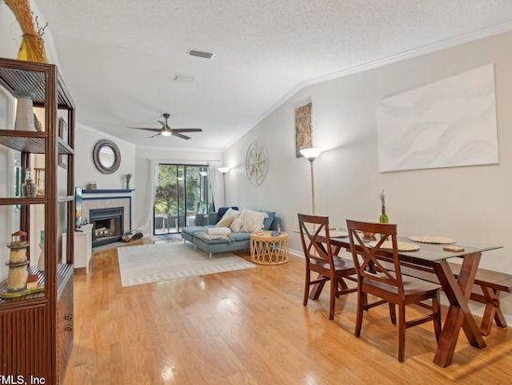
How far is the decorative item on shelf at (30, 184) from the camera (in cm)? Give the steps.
Opposite edges: (29, 167), (29, 197)
Real size ≈ 16.8 cm
Size in pixels = 197 - 167 = 30 px
Focal length ≈ 270 px
Depth = focal length · real size / size in pixels = 270 · 16.8 / 30 = 151.2 cm
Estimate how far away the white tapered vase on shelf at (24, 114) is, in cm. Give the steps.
Opposite edges: (25, 92), (25, 131)
Real size ≈ 21.4 cm
Size in pixels = 131 - 92 = 39 px
Depth = focal length · real size / size in pixels = 270 · 21.4 / 39 = 148.2 cm
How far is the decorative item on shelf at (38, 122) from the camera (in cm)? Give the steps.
Opposite edges: (34, 112), (40, 131)
Real size ≈ 13.7 cm
Size in pixels = √((40 - 34)² + (131 - 112)²) = 20 px
Depth = focal length · real size / size in pixels = 270 · 13.7 / 20 = 184.9 cm
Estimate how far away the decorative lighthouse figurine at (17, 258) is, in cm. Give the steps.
Opposite edges: (17, 231), (17, 292)
Real size ≈ 32.9 cm
Size in pixels = 292 - 231 = 61 px
Depth = focal length · real size / size in pixels = 270 · 32.9 / 61 = 145.6 cm
